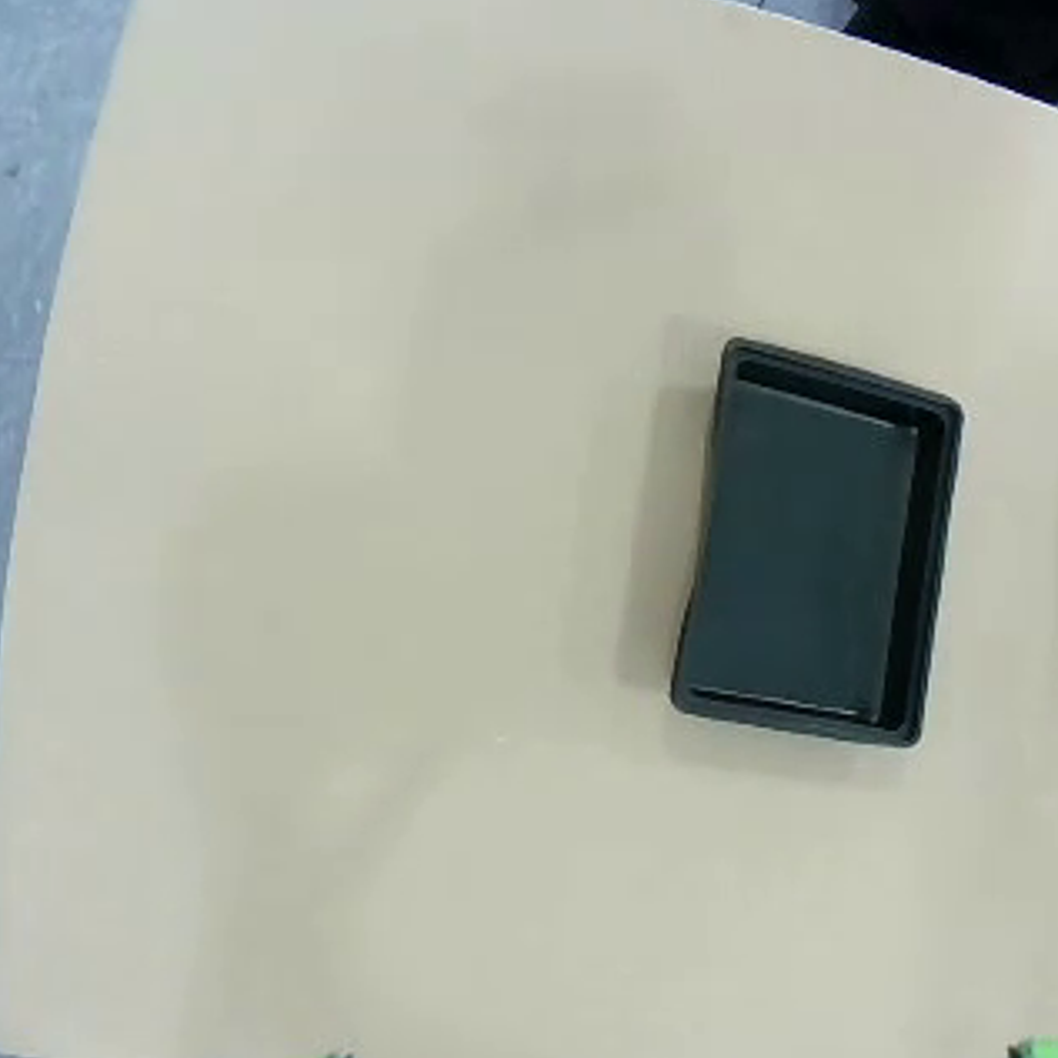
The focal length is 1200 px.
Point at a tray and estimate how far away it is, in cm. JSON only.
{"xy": [829, 455], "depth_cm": 62.9}
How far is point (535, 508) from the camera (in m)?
0.578
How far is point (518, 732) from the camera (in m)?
0.578
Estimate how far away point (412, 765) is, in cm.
56.0
